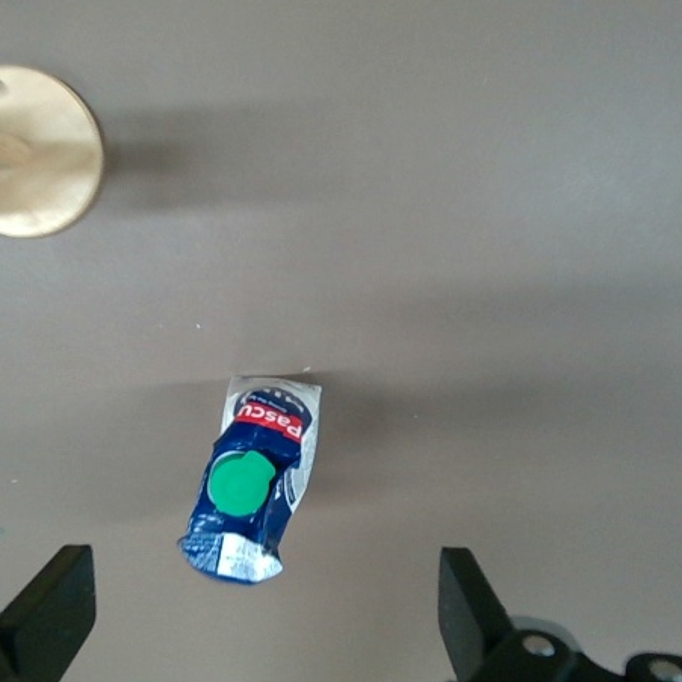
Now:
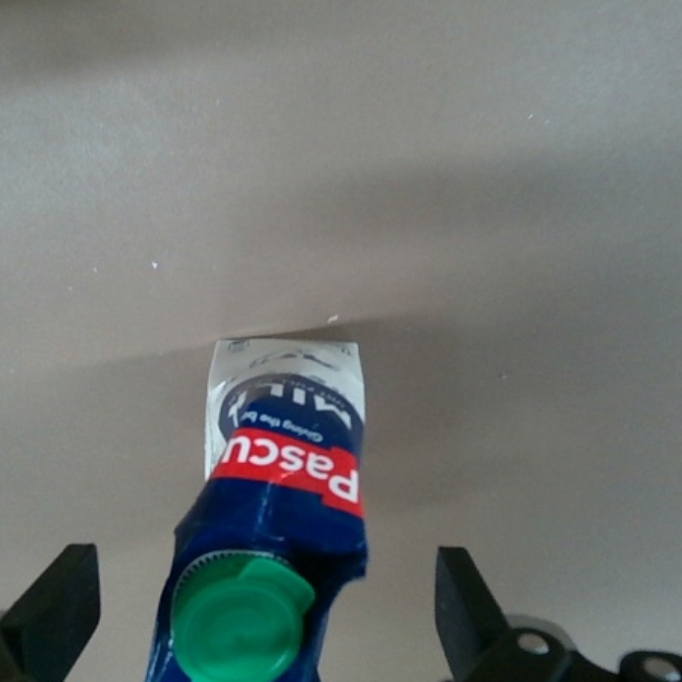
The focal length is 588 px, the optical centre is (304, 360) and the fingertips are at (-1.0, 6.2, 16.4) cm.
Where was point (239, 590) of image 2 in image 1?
[241, 465]
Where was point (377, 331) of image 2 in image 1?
[334, 380]
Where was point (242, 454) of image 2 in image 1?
[247, 412]
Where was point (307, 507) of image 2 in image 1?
[274, 437]
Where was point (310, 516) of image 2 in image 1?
[275, 441]
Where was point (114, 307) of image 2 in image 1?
[168, 350]
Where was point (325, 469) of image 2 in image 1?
[286, 422]
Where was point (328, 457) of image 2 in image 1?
[289, 418]
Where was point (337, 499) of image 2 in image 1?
[290, 435]
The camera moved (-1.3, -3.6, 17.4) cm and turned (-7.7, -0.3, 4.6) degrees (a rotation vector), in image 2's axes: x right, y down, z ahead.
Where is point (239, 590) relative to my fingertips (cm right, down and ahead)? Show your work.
Match in image 1: (241, 465)
Lens distortion: small
Without the rotation = (241, 465) rotated by (7.7, 0.3, -4.6) degrees = (250, 389)
Shift in y = 389 - 590 = -201 px
Pixels from centre = 389 - 360 = 29 px
Depth = (focal length * move down - pixels from centre * move ahead) / shift = (588 * (-3.6) - 29 * 17.4) / (-201) = (-2116.8 - 504.6) / (-201) = -2621.4 / (-201) = 13.0 cm
Right of the camera = (x - centre x) * depth / focal length = (239 - 304) * 13.0 / 588 = -1.4 cm
Down from the camera = (y - centre y) * depth / focal length = (590 - 360) * 13.0 / 588 = 5.1 cm
From the fingertips = (right, down, depth) - fingertips = (-1.4, 5.1, 13.0) - (-1.0, 6.2, 16.4) = (-0.4, -1.1, -3.4) cm
Is that point where the fingertips would close? maybe
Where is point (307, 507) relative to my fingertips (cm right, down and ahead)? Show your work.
Match in image 1: (274, 437)
Lens distortion: small
Without the rotation = (274, 437) rotated by (7.7, 0.3, -4.6) degrees = (280, 360)
Shift in y = 360 - 507 = -147 px
Pixels from centre = 360 - 360 = 0 px
Depth = (focal length * move down - pixels from centre * move ahead) / shift = (588 * (-3.6) - 0 * 17.4) / (-147) = (-2116.8 - 0) / (-147) = -2116.8 / (-147) = 14.4 cm
Right of the camera = (x - centre x) * depth / focal length = (307 - 304) * 14.4 / 588 = 0.1 cm
Down from the camera = (y - centre y) * depth / focal length = (507 - 360) * 14.4 / 588 = 3.6 cm
From the fingertips = (right, down, depth) - fingertips = (0.1, 3.6, 14.4) - (-1.0, 6.2, 16.4) = (1.1, -2.6, -2.0) cm
Is that point where the fingertips would close? no
